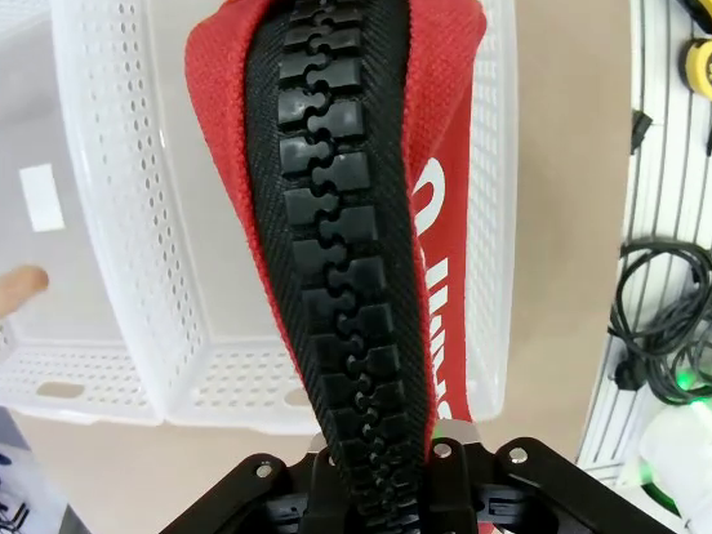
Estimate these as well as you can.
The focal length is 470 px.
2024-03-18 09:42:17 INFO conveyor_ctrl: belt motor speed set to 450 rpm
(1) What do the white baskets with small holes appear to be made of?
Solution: Plastic
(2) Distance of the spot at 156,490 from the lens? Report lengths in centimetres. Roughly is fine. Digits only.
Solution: 44
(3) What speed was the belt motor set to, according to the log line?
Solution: 450 rpm
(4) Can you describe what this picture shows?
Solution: A black gripper holds a red fabric item with a chunky black zipper above white perforated baskets on a tan surface, with a coil of dark cable off to the right.
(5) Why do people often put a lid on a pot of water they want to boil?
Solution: The lid traps heat, so the water boils sooner.
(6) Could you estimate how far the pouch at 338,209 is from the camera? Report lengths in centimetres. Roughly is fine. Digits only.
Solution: 7
